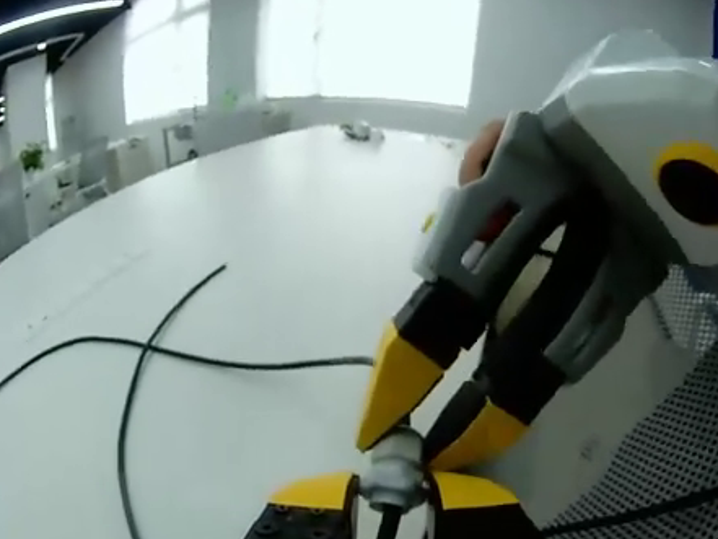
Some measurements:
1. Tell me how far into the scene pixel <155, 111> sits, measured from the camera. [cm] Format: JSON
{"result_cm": 296.4}
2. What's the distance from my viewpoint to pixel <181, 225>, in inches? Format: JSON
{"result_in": 24.8}
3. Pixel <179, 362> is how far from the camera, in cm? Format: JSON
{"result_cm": 31.8}
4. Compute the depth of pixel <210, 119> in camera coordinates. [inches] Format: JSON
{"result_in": 54.0}
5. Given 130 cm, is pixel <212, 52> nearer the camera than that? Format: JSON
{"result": false}
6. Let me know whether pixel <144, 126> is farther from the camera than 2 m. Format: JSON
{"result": true}
